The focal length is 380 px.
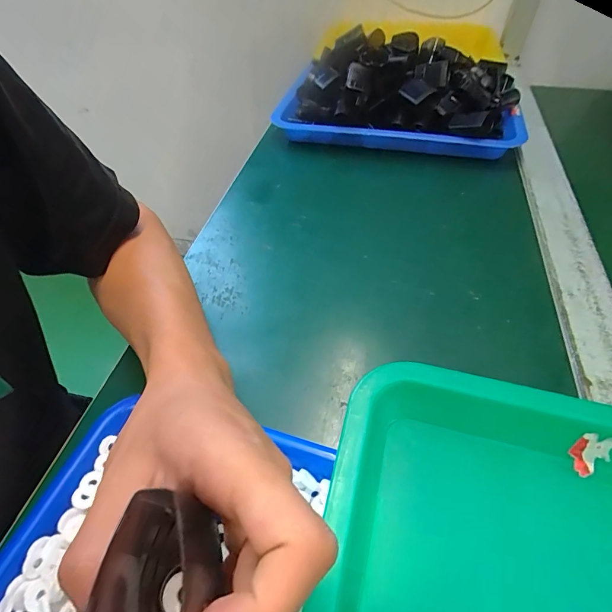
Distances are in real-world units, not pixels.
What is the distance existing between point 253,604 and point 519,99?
64.9cm

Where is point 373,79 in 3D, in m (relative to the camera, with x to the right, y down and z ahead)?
(0.092, -0.309, 0.516)

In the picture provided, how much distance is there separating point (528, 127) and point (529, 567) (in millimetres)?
502

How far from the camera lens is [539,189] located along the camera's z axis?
437mm

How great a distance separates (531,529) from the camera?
20.4 centimetres

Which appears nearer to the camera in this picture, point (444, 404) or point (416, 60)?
point (444, 404)

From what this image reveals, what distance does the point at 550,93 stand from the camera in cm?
75.6

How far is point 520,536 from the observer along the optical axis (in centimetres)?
20.5

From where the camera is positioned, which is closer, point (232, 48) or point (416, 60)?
point (416, 60)

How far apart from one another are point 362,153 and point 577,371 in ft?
1.202

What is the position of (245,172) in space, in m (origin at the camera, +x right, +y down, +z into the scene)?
(-0.079, -0.176, 0.499)

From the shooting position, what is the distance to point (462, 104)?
1.652 ft

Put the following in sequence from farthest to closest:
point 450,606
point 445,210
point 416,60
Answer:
point 416,60
point 445,210
point 450,606

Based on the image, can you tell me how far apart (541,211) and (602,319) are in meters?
0.154

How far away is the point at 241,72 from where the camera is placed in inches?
37.90

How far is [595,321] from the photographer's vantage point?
1.041 ft

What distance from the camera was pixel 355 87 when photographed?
50.5cm

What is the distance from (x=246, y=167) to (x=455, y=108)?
0.966 ft

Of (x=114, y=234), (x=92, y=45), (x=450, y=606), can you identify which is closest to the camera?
(x=450, y=606)

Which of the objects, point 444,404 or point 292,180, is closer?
point 444,404

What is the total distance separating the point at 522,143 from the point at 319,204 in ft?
0.919

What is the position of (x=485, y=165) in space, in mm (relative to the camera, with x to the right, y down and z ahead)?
(230, -179, 484)

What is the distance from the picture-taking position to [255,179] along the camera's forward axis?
0.489m
